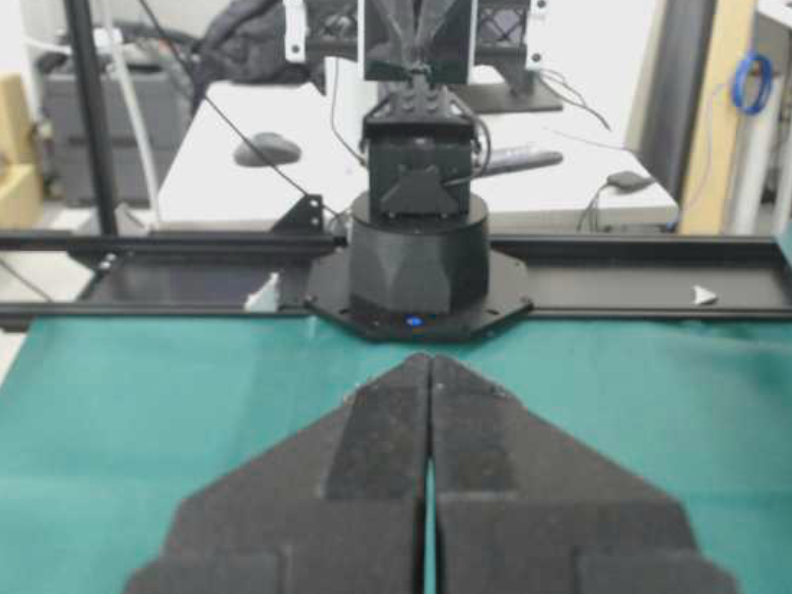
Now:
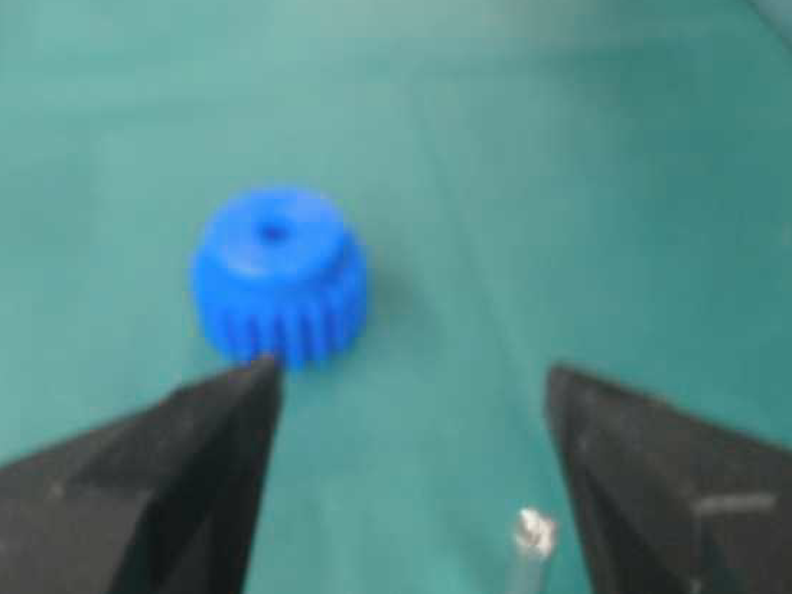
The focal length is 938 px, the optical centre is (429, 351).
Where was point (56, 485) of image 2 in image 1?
on the gripper
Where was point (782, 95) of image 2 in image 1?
out of view
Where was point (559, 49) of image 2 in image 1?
[766, 487]
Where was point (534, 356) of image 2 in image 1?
out of view
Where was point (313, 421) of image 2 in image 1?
out of view
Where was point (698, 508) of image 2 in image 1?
on the gripper
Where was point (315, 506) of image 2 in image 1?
out of view
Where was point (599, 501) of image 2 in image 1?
on the gripper
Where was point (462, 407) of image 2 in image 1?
out of view
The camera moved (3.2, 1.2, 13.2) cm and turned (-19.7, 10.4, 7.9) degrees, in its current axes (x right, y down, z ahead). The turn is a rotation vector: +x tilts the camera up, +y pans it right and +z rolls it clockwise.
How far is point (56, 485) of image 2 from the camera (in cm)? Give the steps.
Same point in image 1: it moves with the camera, so can't triangulate
Depth by eye ≈ 9.6 cm
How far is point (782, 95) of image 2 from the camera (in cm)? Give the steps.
Same point in image 1: out of view, so can't triangulate
Depth by eye ≈ 49.2 cm
